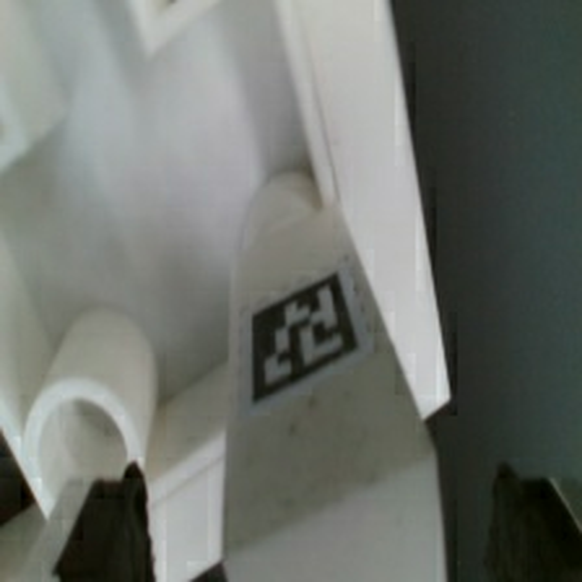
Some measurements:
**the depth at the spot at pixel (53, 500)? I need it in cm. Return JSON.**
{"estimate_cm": 12.5}

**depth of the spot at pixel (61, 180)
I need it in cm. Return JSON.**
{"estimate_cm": 12.8}

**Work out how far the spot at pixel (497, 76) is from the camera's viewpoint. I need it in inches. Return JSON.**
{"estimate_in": 5.5}

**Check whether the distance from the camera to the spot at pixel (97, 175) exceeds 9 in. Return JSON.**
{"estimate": false}

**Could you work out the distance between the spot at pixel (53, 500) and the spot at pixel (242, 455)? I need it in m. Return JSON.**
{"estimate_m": 0.088}

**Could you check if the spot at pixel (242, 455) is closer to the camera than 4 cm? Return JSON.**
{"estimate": false}

